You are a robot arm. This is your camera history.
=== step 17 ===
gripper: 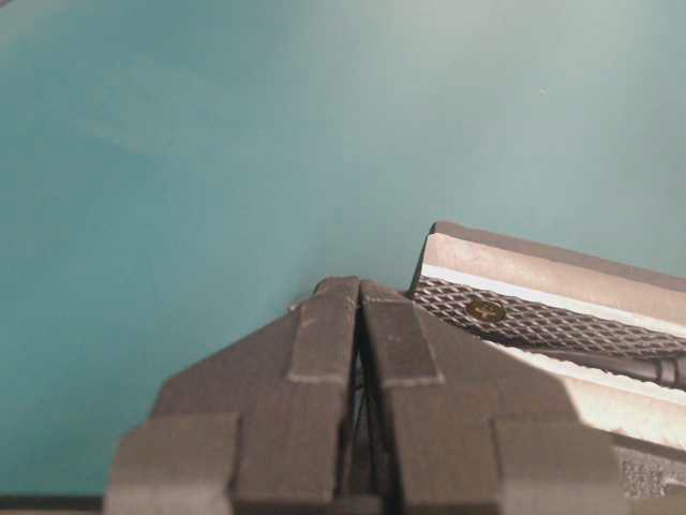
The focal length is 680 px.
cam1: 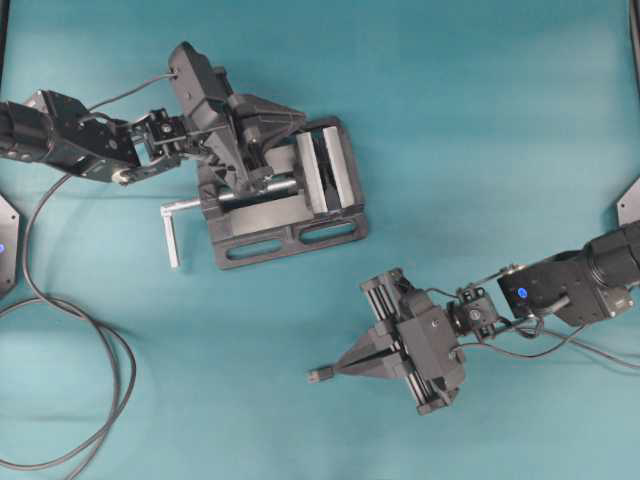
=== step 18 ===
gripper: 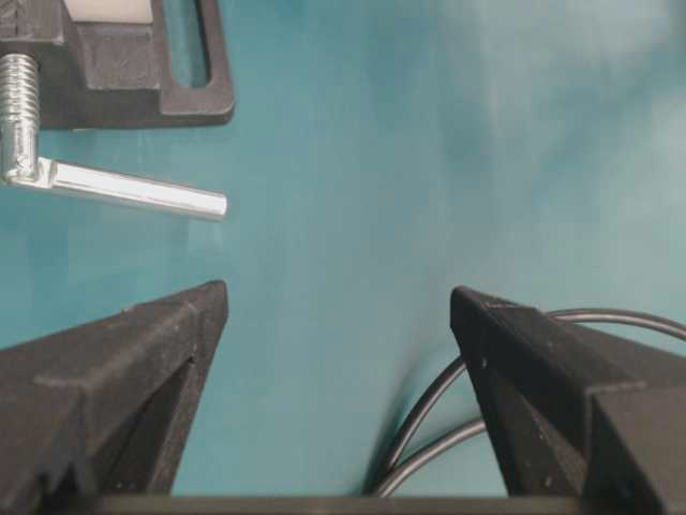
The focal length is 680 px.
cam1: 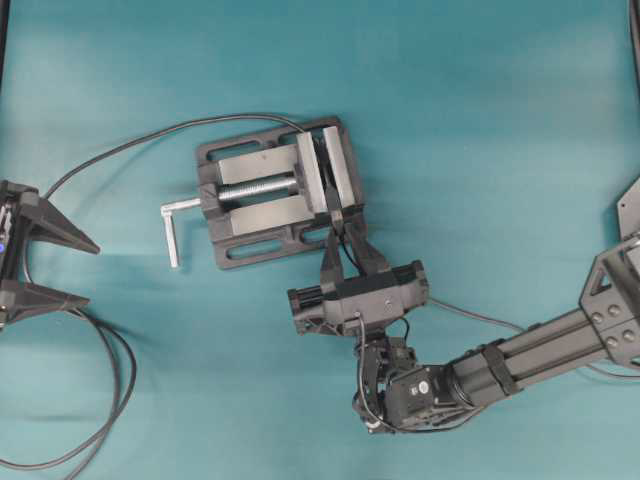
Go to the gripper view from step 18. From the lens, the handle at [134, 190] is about 240 mm away.
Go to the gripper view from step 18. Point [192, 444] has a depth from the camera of 245 mm.
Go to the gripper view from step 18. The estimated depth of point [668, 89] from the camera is 395 mm.
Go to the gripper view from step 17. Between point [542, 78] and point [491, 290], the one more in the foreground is point [491, 290].
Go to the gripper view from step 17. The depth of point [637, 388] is 95 mm.
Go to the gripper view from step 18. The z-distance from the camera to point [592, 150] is 358 mm.
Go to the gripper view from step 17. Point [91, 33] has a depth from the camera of 251 mm.
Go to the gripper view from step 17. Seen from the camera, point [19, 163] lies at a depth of 220 mm.
